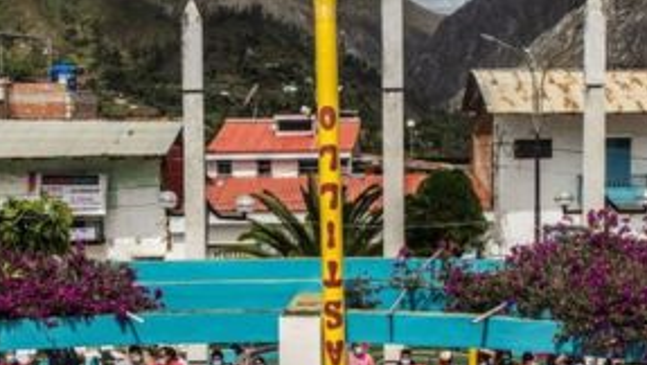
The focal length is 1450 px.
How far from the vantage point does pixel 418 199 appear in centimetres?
4170

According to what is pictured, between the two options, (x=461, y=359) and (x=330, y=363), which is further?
(x=461, y=359)

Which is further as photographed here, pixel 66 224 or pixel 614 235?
pixel 66 224

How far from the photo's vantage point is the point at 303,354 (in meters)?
10.8

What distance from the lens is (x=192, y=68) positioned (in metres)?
31.8

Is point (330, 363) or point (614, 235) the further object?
point (614, 235)

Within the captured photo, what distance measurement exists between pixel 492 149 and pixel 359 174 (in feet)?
32.7

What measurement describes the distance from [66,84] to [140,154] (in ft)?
59.0

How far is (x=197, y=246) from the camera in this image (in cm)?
3142

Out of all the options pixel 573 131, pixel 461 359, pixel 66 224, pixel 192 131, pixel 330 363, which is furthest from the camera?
pixel 573 131

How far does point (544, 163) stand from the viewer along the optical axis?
50072mm

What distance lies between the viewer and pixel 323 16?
9.75 metres

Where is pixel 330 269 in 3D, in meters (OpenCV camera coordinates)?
(0.05, 0.61, 10.21)

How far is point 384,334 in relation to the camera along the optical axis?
12.7 metres

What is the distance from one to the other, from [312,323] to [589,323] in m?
2.37

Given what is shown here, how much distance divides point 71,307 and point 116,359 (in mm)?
8175

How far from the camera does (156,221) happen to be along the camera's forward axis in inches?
2015

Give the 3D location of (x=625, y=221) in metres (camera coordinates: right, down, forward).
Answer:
(2.82, 0.37, 13.54)

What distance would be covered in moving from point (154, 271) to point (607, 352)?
5.09m

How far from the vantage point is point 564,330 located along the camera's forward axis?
11.8 m

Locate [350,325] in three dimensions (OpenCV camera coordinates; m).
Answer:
(0.24, 1.27, 12.85)

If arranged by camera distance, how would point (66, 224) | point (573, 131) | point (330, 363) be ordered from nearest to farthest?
1. point (330, 363)
2. point (66, 224)
3. point (573, 131)

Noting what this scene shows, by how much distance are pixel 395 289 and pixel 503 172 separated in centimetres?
3659
